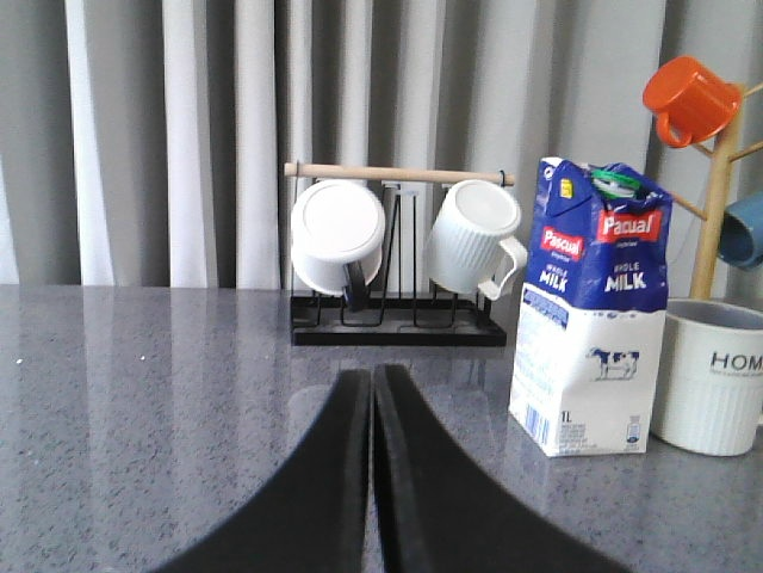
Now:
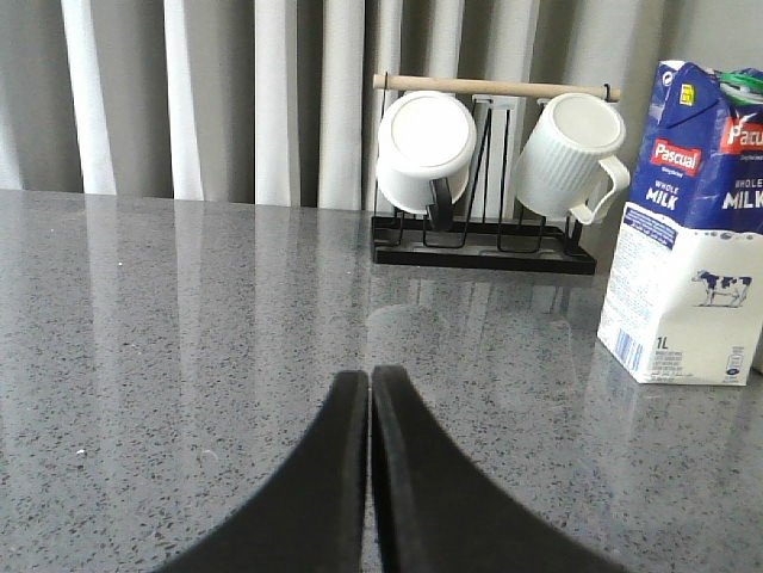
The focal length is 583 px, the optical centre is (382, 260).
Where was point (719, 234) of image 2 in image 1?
[605, 314]
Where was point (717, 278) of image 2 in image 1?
[608, 354]
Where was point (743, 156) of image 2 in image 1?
[619, 244]
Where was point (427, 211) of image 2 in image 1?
[343, 292]
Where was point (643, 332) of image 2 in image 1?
[548, 407]
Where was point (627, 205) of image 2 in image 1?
[525, 286]
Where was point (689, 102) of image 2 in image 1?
[568, 195]
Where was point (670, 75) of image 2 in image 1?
[550, 171]
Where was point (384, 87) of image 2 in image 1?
[296, 175]
